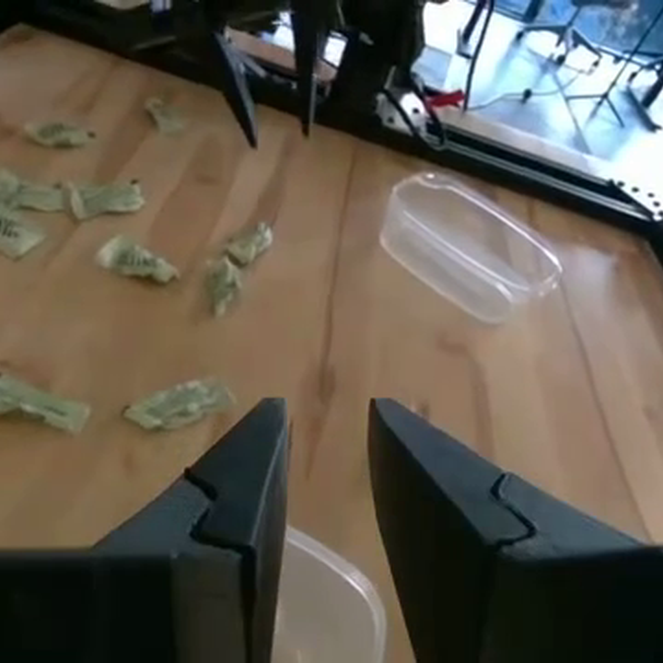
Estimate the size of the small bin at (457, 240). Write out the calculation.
True span ≈ 13.9 cm
Opposite edges: (391, 194), (536, 298)
Apparent span = √((536 − 391)² + (298 − 194)²) = 178 px
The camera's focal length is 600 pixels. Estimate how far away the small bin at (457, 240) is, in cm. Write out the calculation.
Depth = focal length × true span / apparent span = 600 × 13.9 / 178 = 46.9 cm
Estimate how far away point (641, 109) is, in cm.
401.8
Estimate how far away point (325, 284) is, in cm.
45.3
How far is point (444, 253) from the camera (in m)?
0.46
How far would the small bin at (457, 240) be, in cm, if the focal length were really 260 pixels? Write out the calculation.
Depth = focal length × true span / apparent span = 260 × 13.9 / 178 = 20.3 cm
